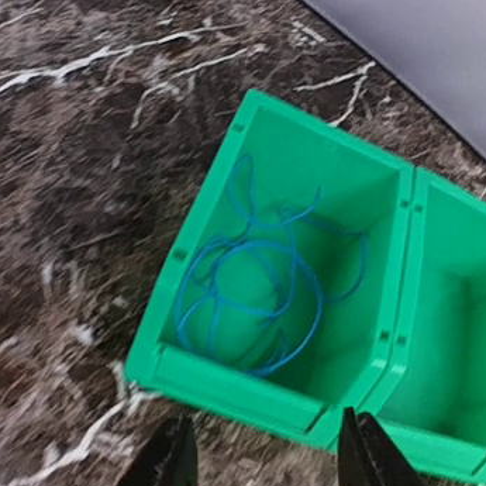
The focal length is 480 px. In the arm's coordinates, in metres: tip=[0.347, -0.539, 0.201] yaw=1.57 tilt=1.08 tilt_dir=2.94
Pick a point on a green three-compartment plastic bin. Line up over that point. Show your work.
Green three-compartment plastic bin: at (483, 340)
Going straight down, the gripper lands at: (153, 464)
Error right in the image ~ 0.229 m
Error up in the image ~ 0.080 m
Image right, in the arm's axes = (cos(yaw), sin(yaw)) = (cos(1.57), sin(1.57)) = (0.001, 1.000)
Image up, in the arm's axes = (-sin(yaw), cos(yaw)) = (-1.000, 0.001)
Move = error right * image right + error up * image up = 0.229 * (0.001, 1.000) + 0.080 * (-1.000, 0.001) = (-0.080, 0.229) m
Goal = tip + move = (0.347, -0.539) + (-0.080, 0.229) = (0.267, -0.310) m
Length of the move = sqrt((-0.080)**2 + 0.229**2) = 0.243 m
Lined up before the move (within 0.02 m)? 0.243 >= 0.02, so no
